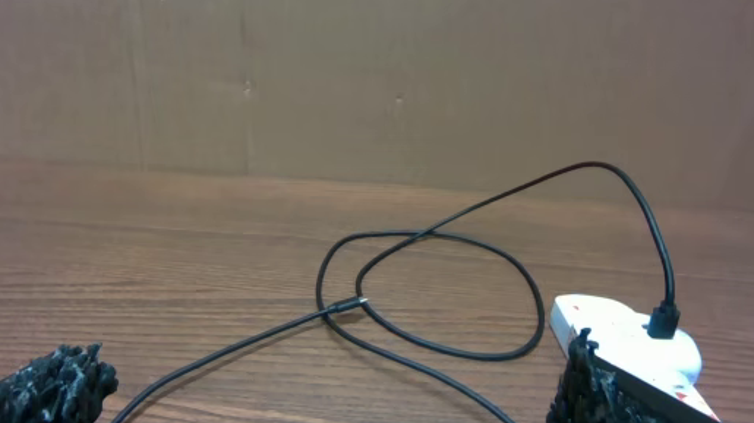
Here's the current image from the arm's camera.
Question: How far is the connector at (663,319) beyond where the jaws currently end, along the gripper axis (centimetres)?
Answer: ~15.8 cm.

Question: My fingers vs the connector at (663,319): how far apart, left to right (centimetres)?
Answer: 19.9 cm to the right.

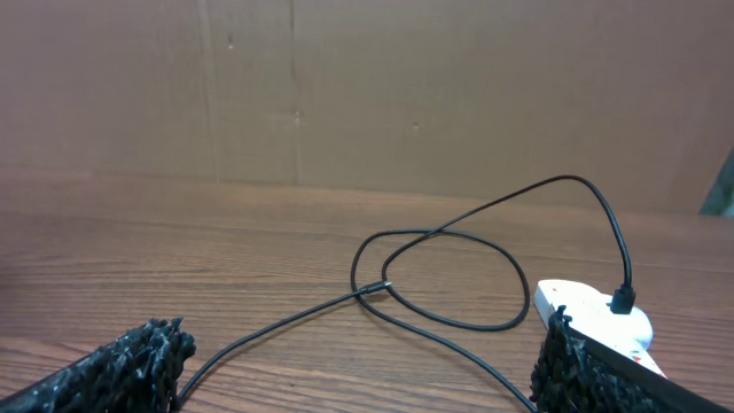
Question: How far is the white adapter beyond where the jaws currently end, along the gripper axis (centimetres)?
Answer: ~14.4 cm.

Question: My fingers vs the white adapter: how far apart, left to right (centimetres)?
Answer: 19.4 cm to the right.

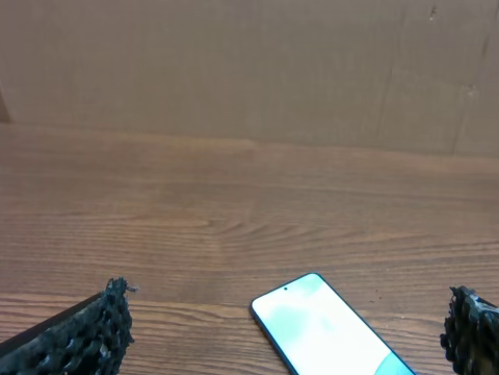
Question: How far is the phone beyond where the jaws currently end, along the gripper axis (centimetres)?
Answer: ~11.5 cm.

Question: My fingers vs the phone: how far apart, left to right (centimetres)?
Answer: 2.7 cm to the right.

